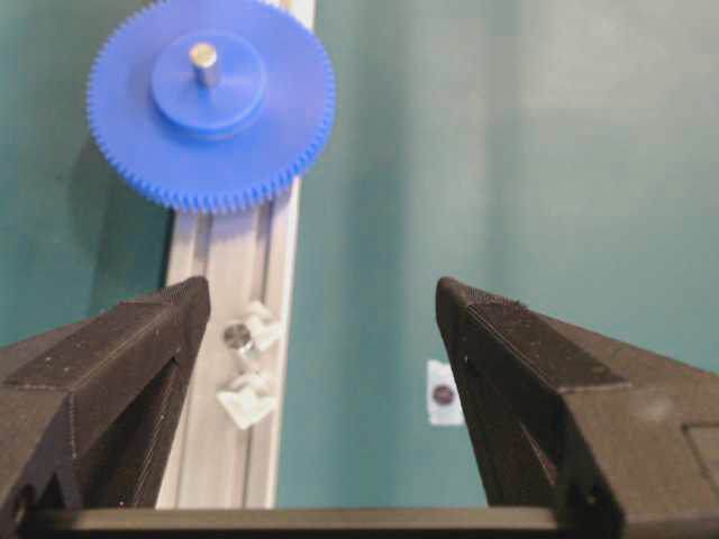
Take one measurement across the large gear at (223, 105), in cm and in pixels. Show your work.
Physical size ≈ 11.8 cm
Endpoints: (87, 105), (334, 105)
Apparent size = 334 - 87 = 247 px
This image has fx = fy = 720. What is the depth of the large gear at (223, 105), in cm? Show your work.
Distance = focal length * physical size / apparent size = 720 * 11.8 / 247 = 34.4 cm
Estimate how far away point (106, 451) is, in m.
0.128
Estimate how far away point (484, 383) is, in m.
0.138
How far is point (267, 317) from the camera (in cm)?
33.9
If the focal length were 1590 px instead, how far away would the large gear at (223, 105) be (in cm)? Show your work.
Distance = focal length * physical size / apparent size = 1590 * 11.8 / 247 = 76.0 cm
